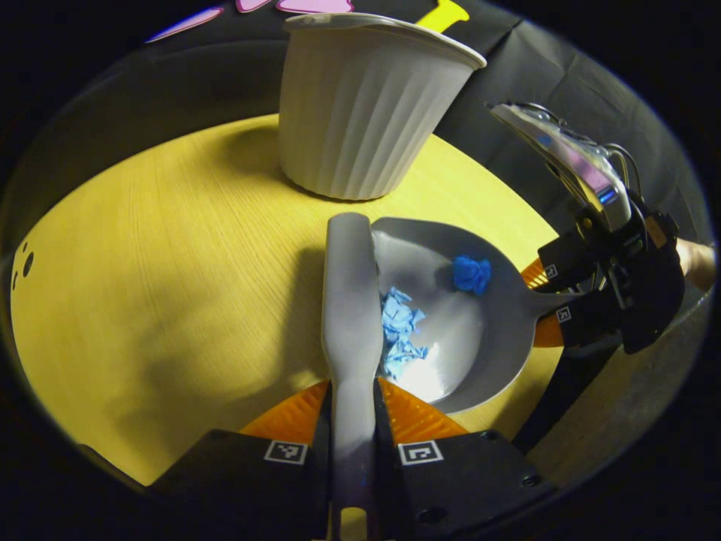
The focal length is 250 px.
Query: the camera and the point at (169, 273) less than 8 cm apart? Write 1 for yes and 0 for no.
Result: 0
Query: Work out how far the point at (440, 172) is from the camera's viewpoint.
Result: 38.9 cm
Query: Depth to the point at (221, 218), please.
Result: 22.9 cm
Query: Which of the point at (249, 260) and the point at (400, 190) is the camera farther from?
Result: The point at (400, 190)
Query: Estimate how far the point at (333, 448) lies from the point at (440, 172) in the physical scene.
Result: 45.5 cm
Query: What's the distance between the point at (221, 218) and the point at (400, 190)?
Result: 24.1 cm
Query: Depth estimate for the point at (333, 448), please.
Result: 7.8 cm
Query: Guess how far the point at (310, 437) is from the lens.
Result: 7.5 cm
